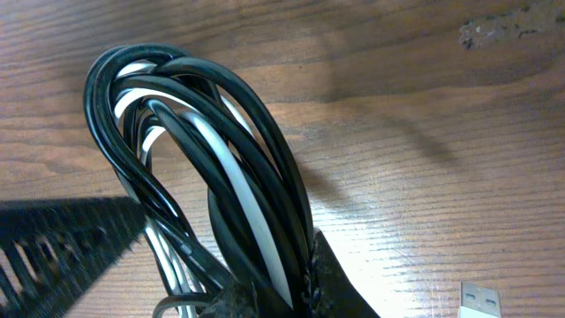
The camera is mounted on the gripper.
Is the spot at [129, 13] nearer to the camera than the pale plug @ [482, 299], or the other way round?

The pale plug @ [482, 299], I think.

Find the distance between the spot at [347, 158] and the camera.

It's 18.0 centimeters away.

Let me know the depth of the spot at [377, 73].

The spot at [377, 73] sits about 17.3 centimeters away.

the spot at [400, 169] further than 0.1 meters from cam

Yes

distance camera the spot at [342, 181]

Its depth is about 18.1 centimeters.

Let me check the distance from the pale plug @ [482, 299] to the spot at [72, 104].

I'd say 31.2 centimeters.

